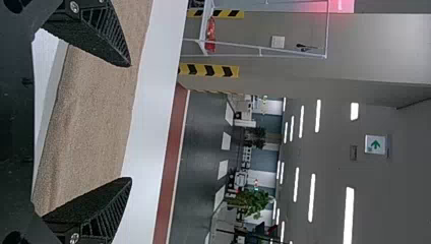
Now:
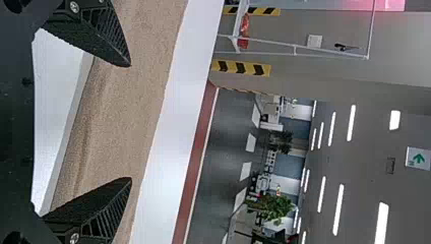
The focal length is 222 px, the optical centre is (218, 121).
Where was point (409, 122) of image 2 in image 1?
[367, 113]
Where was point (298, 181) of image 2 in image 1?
[274, 174]
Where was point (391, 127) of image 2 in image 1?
[352, 118]
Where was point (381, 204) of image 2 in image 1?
[348, 189]
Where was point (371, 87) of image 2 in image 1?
[331, 84]
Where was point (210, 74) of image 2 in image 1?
[180, 78]
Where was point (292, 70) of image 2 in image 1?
[259, 71]
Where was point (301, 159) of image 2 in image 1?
[275, 152]
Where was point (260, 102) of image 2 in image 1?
[232, 100]
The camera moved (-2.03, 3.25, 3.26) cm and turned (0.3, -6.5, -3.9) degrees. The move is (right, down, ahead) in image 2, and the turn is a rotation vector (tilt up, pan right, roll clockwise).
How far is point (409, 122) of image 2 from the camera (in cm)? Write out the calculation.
In image 1: (367, 113)
Lens distortion: small
Without the rotation = (367, 113) rotated by (-0.3, 6.5, 3.9) degrees = (407, 125)
Disparity in y = 125 - 122 = 3 px, too small to triangulate
Depth by eye ≈ 312.8 cm
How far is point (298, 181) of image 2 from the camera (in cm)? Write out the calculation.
In image 1: (274, 174)
Lens distortion: small
Without the rotation = (274, 174) rotated by (-0.3, 6.5, 3.9) degrees = (298, 182)
Disparity in y = 182 - 181 = 1 px, too small to triangulate
Depth by eye ≈ 1280.7 cm
